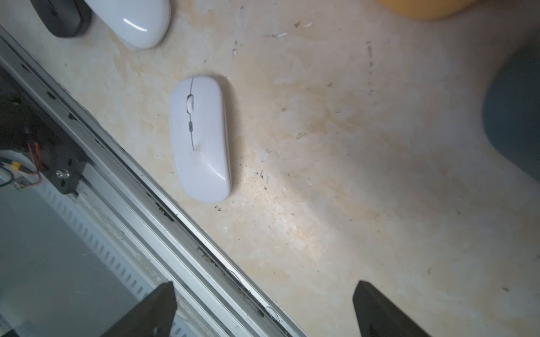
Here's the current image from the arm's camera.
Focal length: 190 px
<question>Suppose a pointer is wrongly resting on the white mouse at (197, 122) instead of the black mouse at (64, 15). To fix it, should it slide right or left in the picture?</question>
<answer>left</answer>
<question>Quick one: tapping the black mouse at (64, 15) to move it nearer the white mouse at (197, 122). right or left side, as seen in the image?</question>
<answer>left</answer>
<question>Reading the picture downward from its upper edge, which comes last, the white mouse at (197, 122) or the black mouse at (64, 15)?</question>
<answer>the white mouse</answer>
